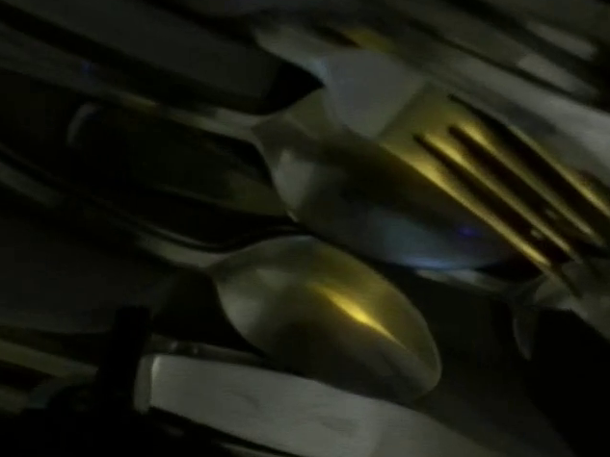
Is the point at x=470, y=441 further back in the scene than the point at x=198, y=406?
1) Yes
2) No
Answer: 1) Yes
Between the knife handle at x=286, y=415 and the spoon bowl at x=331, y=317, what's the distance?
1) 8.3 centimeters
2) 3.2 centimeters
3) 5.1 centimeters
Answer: 2) 3.2 centimeters
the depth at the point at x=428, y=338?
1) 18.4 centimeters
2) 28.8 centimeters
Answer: 1) 18.4 centimeters
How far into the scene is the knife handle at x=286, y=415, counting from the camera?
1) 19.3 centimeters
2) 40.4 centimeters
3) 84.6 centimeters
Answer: 1) 19.3 centimeters
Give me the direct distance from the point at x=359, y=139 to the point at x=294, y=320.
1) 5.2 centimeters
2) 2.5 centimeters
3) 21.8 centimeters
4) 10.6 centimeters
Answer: 1) 5.2 centimeters
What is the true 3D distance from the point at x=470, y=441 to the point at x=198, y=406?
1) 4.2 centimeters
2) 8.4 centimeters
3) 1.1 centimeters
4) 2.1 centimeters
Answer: 2) 8.4 centimeters
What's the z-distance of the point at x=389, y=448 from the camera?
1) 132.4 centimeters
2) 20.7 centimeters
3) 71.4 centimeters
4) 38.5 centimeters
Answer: 2) 20.7 centimeters
